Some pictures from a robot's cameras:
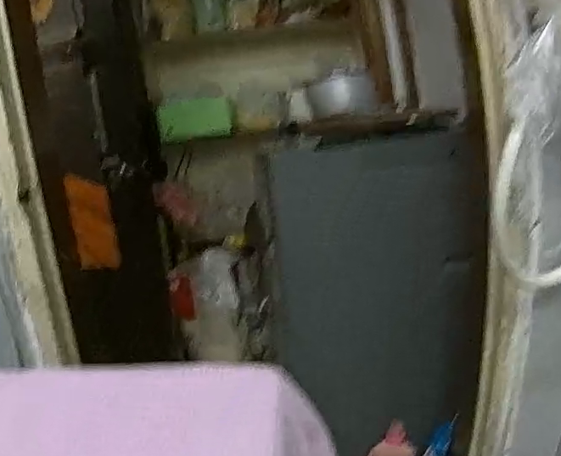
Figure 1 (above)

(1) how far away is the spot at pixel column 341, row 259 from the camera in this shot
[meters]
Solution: 1.07
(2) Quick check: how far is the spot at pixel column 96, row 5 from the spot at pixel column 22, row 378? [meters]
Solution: 1.33
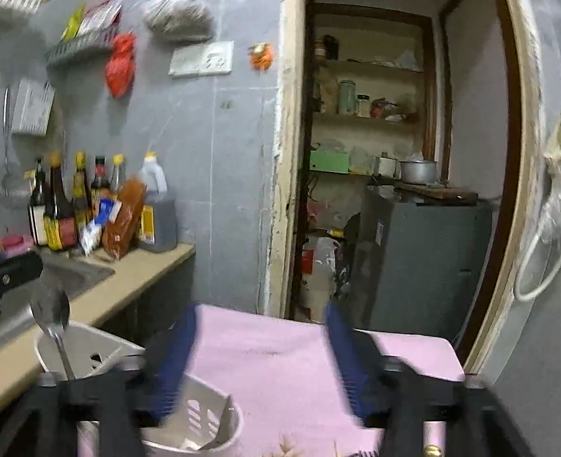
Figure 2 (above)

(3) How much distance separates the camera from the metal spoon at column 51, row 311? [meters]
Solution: 0.18
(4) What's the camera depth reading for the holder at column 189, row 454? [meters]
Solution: 0.13
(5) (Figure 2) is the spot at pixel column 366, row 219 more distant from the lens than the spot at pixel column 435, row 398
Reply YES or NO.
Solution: YES
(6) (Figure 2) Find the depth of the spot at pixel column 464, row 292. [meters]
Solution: 1.07
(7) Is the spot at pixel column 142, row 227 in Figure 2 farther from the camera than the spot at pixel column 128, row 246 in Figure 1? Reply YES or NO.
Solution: NO
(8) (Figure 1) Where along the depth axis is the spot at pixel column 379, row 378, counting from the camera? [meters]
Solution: 1.14
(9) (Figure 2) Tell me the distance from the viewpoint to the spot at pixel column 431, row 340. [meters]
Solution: 0.43
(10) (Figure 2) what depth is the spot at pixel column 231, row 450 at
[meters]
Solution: 0.14
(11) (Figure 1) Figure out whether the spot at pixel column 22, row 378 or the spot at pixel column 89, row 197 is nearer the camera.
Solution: spot at pixel column 22, row 378
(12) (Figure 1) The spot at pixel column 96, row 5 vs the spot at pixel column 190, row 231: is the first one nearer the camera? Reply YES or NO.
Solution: YES
